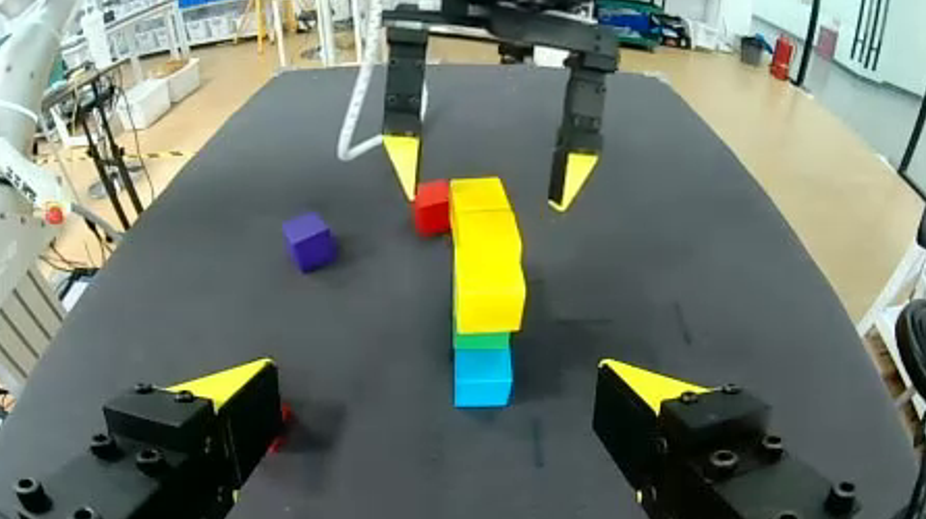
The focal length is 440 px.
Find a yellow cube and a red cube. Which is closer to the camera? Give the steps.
Yellow cube: pixel (488, 289), depth ≈ 19.2 cm
Red cube: pixel (432, 196), depth ≈ 35.3 cm
Depths: 19.2 < 35.3
Closer: yellow cube
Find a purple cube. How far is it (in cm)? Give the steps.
Pixel: (308, 237)
Edge pixels: (300, 217), (321, 267)
Span in the image = √((321 − 300)² + (267 − 217)²) = 54 px
Real span ≈ 4.1 cm
Distance = focal length × real span / span in the image = 440 × 4.1 / 54 = 33.4 cm
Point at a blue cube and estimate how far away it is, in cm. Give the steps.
Pixel: (484, 372)
Edge pixels: (455, 377), (511, 377)
Span in the image = 511 − 455 = 56 px
Real span ≈ 3.0 cm
Distance = focal length × real span / span in the image = 440 × 3.0 / 56 = 23.6 cm
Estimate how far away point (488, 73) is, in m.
0.663
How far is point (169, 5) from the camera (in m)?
2.712
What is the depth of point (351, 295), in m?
0.305
